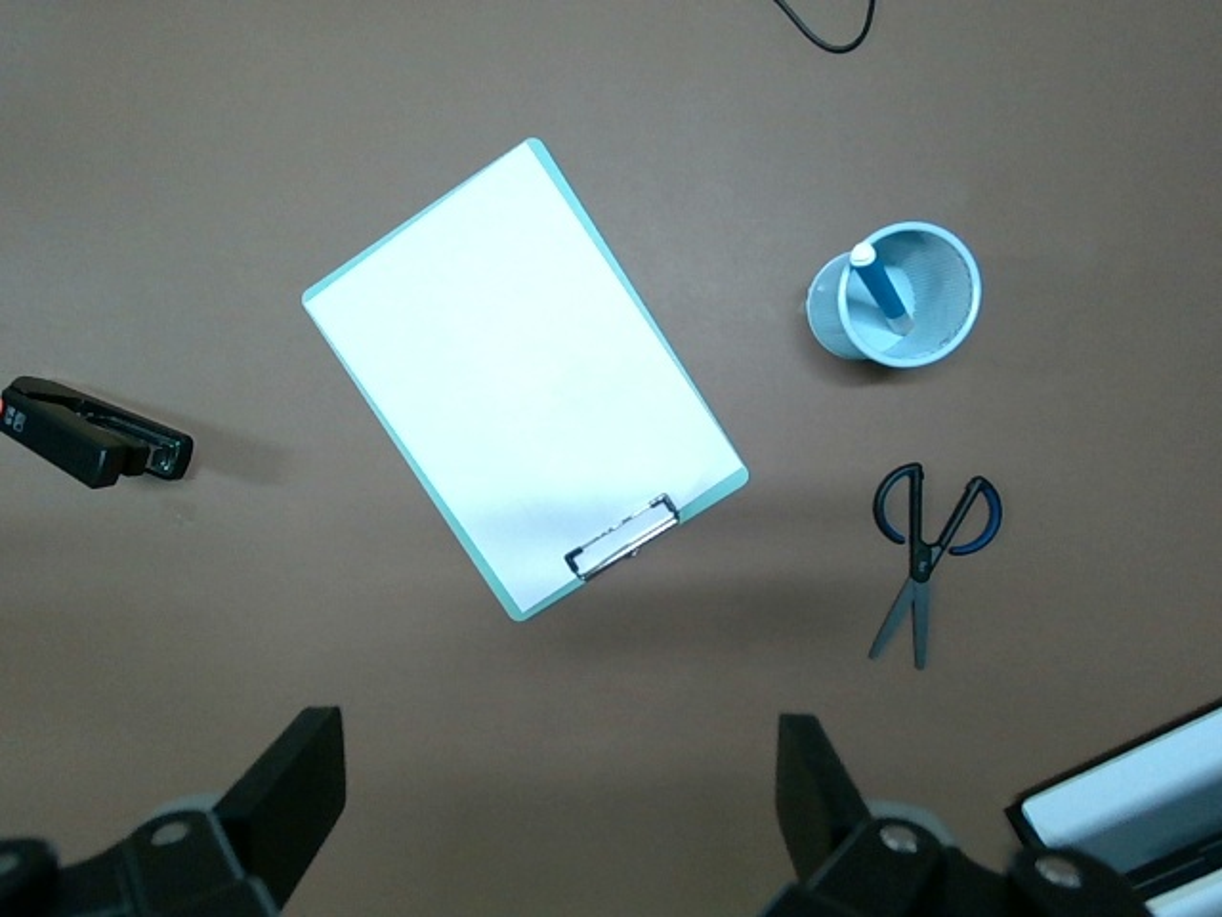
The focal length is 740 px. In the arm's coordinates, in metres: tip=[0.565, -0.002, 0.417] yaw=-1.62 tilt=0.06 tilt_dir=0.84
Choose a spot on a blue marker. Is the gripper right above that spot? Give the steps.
Blue marker: pixel (879, 291)
Spot straight below the gripper: (620, 495)
Gap right in the image ~ 0.175 m
Gap up in the image ~ 0.143 m
Image right, in the arm's axes = (cos(yaw), sin(yaw)) = (cos(-1.62), sin(-1.62)) = (-0.049, -0.999)
Image up, in the arm's axes = (-sin(yaw), cos(yaw)) = (0.999, -0.049)
Move = gap right * image right + gap up * image up = 0.175 * (-0.049, -0.999) + 0.143 * (0.999, -0.049) = (0.134, -0.182) m
Target = tip + move = (0.565, -0.002) + (0.134, -0.182) = (0.699, -0.184) m
Distance to move = sqrt(0.134**2 + (-0.182)**2) = 0.226 m
Lined up (within 0.02 m)? 0.226 >= 0.02, so no
